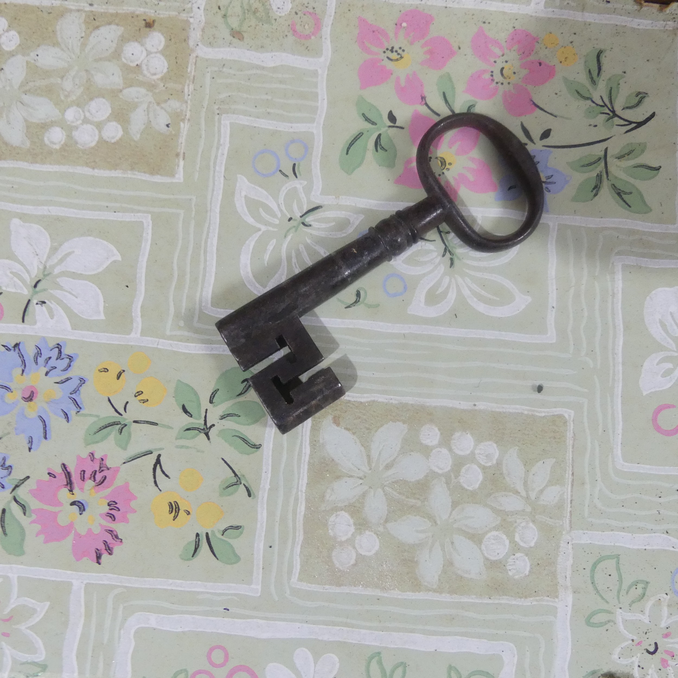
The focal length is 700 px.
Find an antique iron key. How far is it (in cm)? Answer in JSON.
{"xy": [352, 265], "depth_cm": 19.9}
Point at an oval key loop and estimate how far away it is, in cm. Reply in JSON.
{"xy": [513, 163], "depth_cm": 21.0}
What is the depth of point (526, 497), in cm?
21.4
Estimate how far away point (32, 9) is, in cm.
21.8
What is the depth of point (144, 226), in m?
0.217
